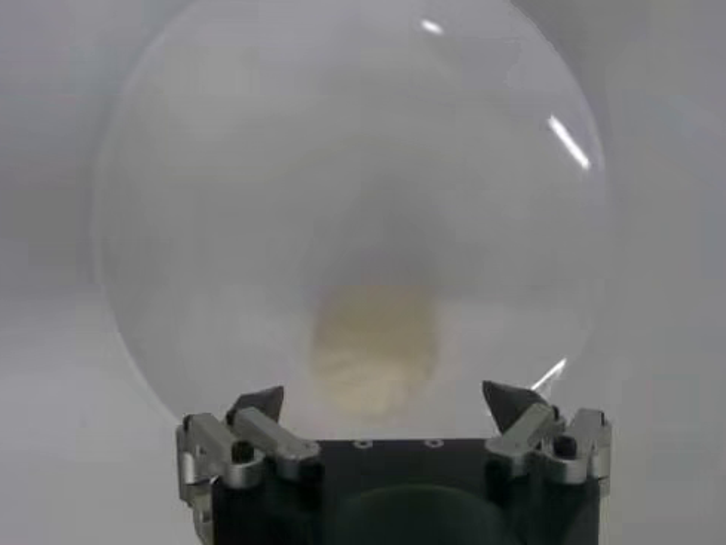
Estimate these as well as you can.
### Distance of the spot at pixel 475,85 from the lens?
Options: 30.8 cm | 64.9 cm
30.8 cm

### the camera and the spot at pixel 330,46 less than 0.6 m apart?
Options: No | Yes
Yes

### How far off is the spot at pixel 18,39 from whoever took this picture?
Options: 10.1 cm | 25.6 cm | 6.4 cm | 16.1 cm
25.6 cm

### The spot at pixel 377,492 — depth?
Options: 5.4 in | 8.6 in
5.4 in

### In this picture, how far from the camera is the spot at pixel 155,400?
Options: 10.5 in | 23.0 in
10.5 in

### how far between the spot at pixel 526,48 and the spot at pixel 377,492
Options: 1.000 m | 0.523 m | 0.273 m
0.273 m

